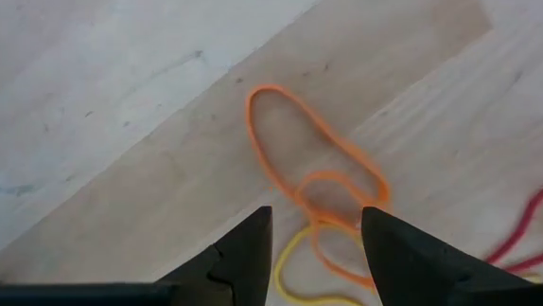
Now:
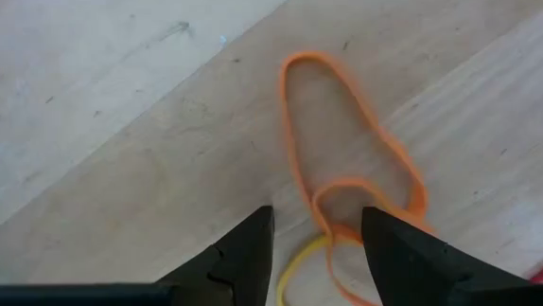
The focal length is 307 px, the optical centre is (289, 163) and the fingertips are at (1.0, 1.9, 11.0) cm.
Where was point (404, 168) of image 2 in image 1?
[369, 171]
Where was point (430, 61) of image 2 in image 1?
[394, 78]
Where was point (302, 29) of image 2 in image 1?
[291, 55]
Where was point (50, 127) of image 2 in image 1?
[87, 136]
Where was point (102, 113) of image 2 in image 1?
[130, 123]
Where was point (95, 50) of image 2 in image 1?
[125, 74]
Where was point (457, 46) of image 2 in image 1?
[414, 67]
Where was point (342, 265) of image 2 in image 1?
[330, 249]
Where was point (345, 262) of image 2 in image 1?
[332, 247]
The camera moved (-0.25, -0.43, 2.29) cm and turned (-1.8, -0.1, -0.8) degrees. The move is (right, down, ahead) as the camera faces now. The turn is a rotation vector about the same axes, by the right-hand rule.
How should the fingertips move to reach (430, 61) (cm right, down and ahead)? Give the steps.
In image 1: (394, 78)
Lens distortion: small
Corrected for the turn = (394, 78) rotated by (1.8, 0.1, 0.8) degrees = (397, 69)
Disparity in x = 397 − 430 = -33 px
Pixels from centre = 397 − 289 = 108 px
Depth = (focal length × move right − pixels from centre × move ahead) / disparity = (307 × (-0.25) − 108 × 2.29) / (-33) = (-76.75 − 247.32) / (-33) = -324.07 / (-33) = 9.8 cm
Right of the camera = (x − centre x) × depth / focal length = (430 − 289) × 9.8 / 307 = 4.5 cm
Down from the camera = (y − centre y) × depth / focal length = (61 − 163) × 9.8 / 307 = -3.3 cm
Offset = (right, down, depth) − fingertips = (4.5, -3.3, 9.8) − (1.0, 1.9, 11.0) = (3.5, -5.2, -1.2) cm
Between the fingers? no
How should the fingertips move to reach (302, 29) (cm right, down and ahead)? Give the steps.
In image 1: (291, 55)
Lens distortion: small
Corrected for the turn = (291, 55) rotated by (1.8, 0.1, 0.8) degrees = (293, 44)
Disparity in y = 44 − 29 = 15 px
Pixels from centre = 44 − 163 = -119 px
Depth = (focal length × move down − pixels from centre × move ahead) / disparity = (307 × (-0.43) − (-119) × 2.29) / 15 = (-132.01 − (-272.51)) / 15 = 140.5 / 15 = 9.4 cm
Right of the camera = (x − centre x) × depth / focal length = (302 − 289) × 9.4 / 307 = 0.4 cm
Down from the camera = (y − centre y) × depth / focal length = (29 − 163) × 9.4 / 307 = -4.1 cm
Offset = (right, down, depth) − fingertips = (0.4, -4.1, 9.4) − (1.0, 1.9, 11.0) = (-0.6, -6.0, -1.6) cm
Between the fingers? no
